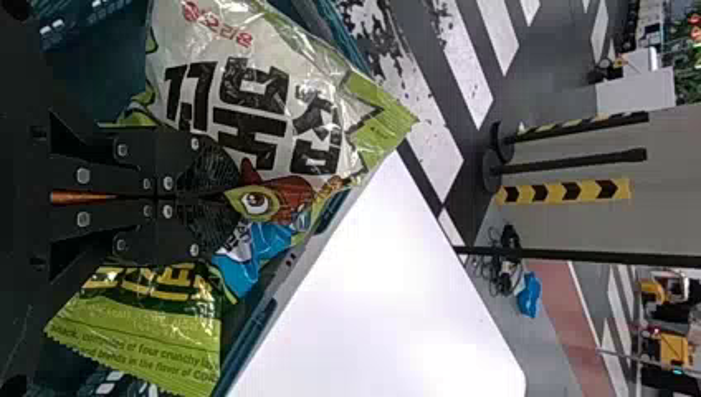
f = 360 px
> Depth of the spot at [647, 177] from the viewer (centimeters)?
209 cm
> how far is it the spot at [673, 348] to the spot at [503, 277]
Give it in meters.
7.15 m
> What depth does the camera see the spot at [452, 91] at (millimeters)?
2255 mm
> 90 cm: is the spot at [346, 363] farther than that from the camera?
no
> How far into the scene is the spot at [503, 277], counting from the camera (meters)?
2.56 m
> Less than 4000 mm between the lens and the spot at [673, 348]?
no
